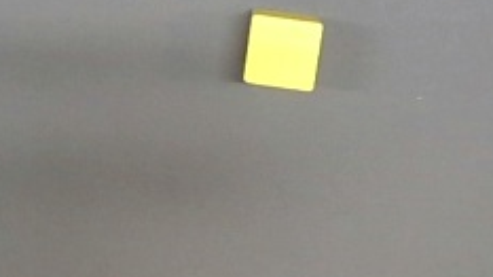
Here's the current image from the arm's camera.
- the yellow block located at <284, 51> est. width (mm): 55
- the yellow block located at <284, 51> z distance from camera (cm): 57
